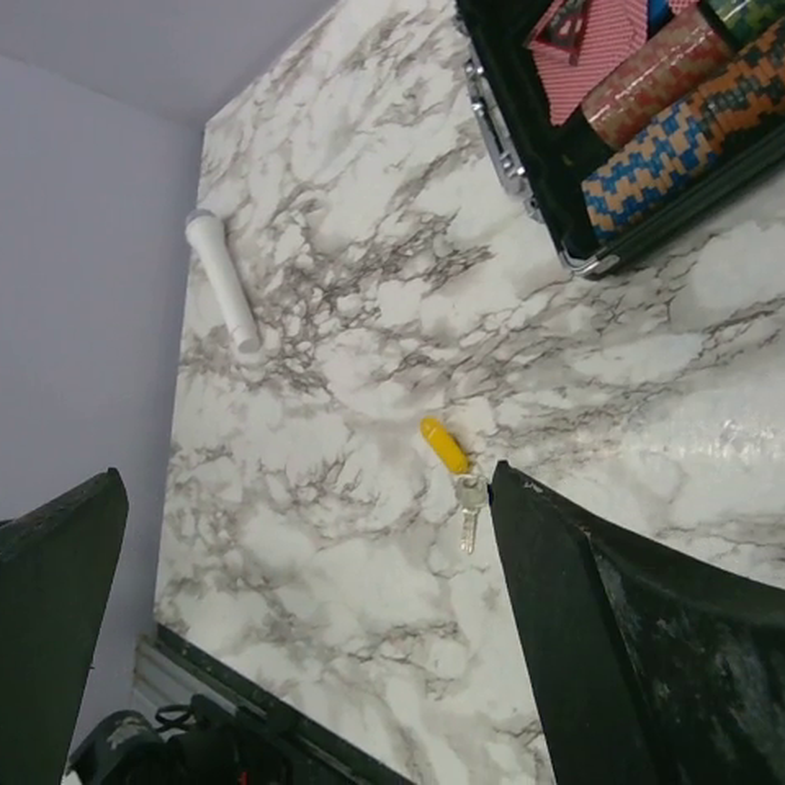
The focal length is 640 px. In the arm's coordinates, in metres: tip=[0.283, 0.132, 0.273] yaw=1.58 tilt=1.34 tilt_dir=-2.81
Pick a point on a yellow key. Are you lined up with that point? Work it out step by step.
Yellow key: at (444, 445)
Where the gripper would land, going straight down: (769, 531)
Gap right in the picture ≈ -0.187 m
Gap up in the picture ≈ 0.075 m
Picture right, in the arm's axes = (cos(yaw), sin(yaw)) = (cos(1.58), sin(1.58)) = (-0.009, 1.000)
Picture up, in the arm's axes = (-sin(yaw), cos(yaw)) = (-1.000, -0.009)
Move = gap right * picture right + gap up * picture up = -0.187 * (-0.009, 1.000) + 0.075 * (-1.000, -0.009) = (-0.073, -0.188) m
Target = tip + move = (0.283, 0.132) + (-0.073, -0.188) = (0.210, -0.056) m
Distance to move = sqrt((-0.073)^2 + (-0.188)^2) = 0.202 m
Lined up (within 0.02 m)? 0.202 >= 0.02, so no
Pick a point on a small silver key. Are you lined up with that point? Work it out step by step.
Small silver key: at (471, 491)
Where the gripper would land, going straight down: (769, 531)
Gap right in the picture ≈ -0.179 m
Gap up in the picture ≈ 0.043 m
Picture right, in the arm's axes = (cos(yaw), sin(yaw)) = (cos(1.58), sin(1.58)) = (-0.009, 1.000)
Picture up, in the arm's axes = (-sin(yaw), cos(yaw)) = (-1.000, -0.009)
Move = gap right * picture right + gap up * picture up = -0.179 * (-0.009, 1.000) + 0.043 * (-1.000, -0.009) = (-0.041, -0.179) m
Target = tip + move = (0.283, 0.132) + (-0.041, -0.179) = (0.242, -0.047) m
Distance to move = sqrt((-0.041)^2 + (-0.179)^2) = 0.184 m
Lined up (within 0.02 m)? 0.184 >= 0.02, so no
